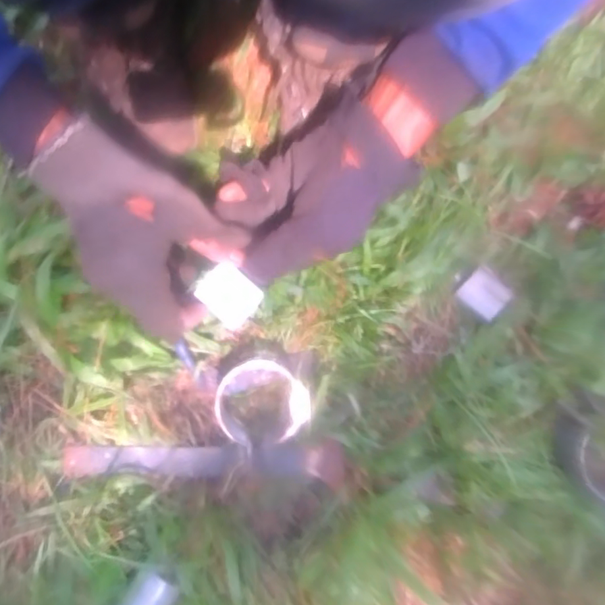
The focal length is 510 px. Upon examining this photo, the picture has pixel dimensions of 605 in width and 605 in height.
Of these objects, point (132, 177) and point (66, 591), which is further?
point (66, 591)

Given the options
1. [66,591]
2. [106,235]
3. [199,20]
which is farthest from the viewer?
[199,20]

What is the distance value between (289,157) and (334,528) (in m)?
0.347

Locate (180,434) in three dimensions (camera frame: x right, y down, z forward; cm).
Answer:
(-12.7, 13.3, 52.8)

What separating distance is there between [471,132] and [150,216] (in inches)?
14.36

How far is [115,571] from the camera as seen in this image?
48.9 cm

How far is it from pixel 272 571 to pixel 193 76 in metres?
0.505

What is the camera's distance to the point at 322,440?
0.529 metres

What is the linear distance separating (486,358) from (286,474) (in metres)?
0.224

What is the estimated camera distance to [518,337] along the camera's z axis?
52.6 cm

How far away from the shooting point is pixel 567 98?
1.826 feet

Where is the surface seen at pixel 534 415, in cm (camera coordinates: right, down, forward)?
(21.6, 10.3, 52.0)

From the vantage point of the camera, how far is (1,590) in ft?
1.590

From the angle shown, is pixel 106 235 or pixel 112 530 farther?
pixel 112 530

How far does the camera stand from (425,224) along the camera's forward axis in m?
0.515

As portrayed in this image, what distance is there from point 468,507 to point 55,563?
388 mm

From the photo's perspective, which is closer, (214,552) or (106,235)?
(106,235)

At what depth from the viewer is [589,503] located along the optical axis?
517 millimetres

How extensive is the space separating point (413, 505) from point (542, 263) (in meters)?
0.269

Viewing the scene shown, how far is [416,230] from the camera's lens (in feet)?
1.693

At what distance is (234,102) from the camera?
54.4 cm

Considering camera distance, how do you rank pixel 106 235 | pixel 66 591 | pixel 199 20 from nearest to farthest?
pixel 106 235 < pixel 66 591 < pixel 199 20

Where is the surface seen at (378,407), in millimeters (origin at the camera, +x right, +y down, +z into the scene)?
(72, 101, 523)
